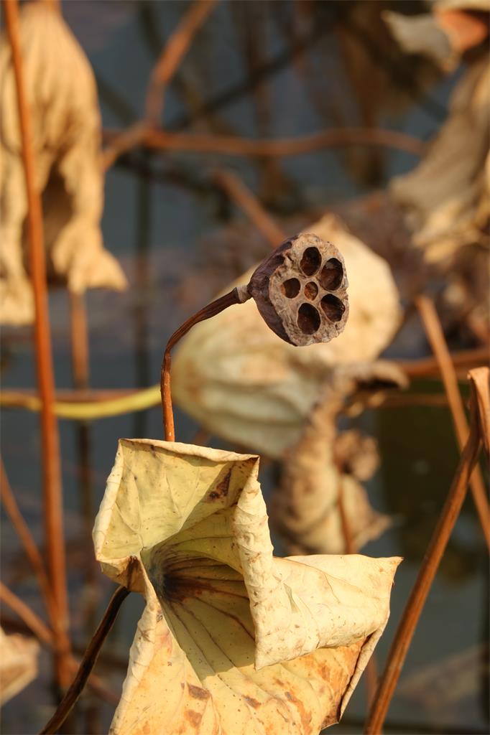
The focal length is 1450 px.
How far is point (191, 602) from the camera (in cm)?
92.5
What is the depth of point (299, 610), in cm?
88.4
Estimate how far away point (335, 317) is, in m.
0.852
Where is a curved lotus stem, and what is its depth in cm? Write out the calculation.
Position in the image: (177, 336)
Edge pixels: (164, 436), (238, 287)
Size in the image = sqrt((238 - 164)^2 + (436 - 287)^2) = 166 px
True size ≈ 9.7 cm
Distance = focal length * true size / size in the image = 1450 * 9.7 / 166 = 84.7 cm
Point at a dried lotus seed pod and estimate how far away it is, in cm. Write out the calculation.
Position in the image: (302, 290)
Edge pixels: (297, 236), (308, 343)
Size in the image = sqrt((308 - 297)^2 + (343 - 236)^2) = 108 px
True size ≈ 6.3 cm
Distance = focal length * true size / size in the image = 1450 * 6.3 / 108 = 84.6 cm
